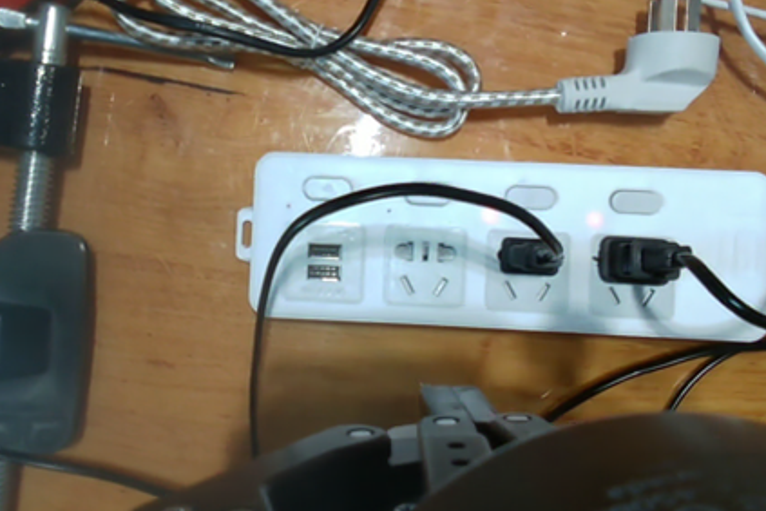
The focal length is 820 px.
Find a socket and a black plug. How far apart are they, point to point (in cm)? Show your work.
Socket: at (422, 249), depth ≈ 34.0 cm
Black plug: at (636, 260), depth ≈ 32.0 cm
Offset across the image ≈ 8.0 cm
Depth offset = 34.0 - 32.0 = 2.0 cm
Total distance = √(offset across the image² + depth offset²) = √(8.0² + 2.0²) = 8.2 cm
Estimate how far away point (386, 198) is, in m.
0.341
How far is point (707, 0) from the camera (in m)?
0.354
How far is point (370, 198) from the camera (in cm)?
33.7
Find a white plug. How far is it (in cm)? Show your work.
Pixel: (665, 78)
Edges: (627, 50), (679, 109)
Span in pixels = √((679 - 627)² + (109 - 50)²) = 79 px
Physical span ≈ 3.3 cm
Distance = focal length · physical span / span in pixels = 820 · 3.3 / 79 = 34.3 cm
